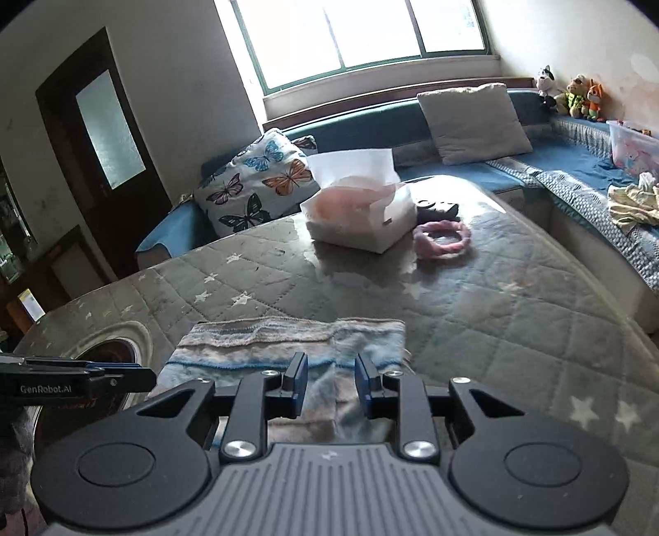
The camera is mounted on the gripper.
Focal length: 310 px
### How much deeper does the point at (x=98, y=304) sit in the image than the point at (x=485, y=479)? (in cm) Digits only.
46.5

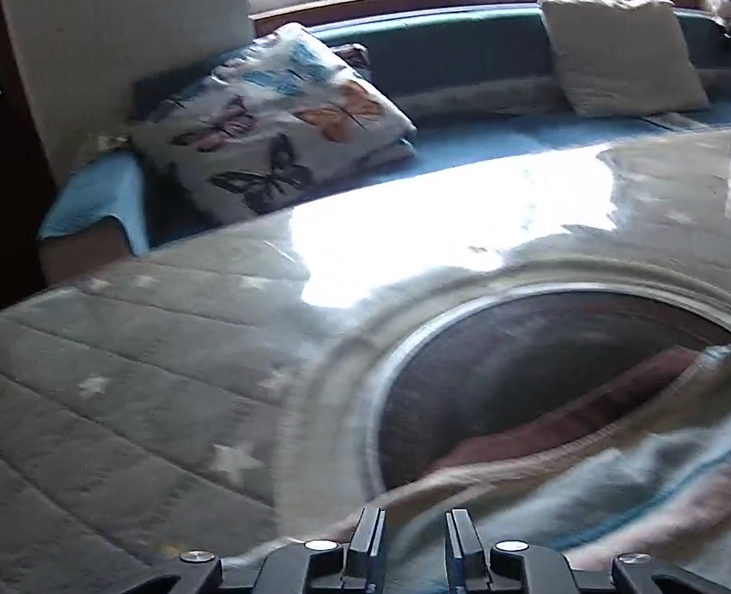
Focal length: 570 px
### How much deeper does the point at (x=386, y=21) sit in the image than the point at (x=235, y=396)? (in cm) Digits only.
144.9

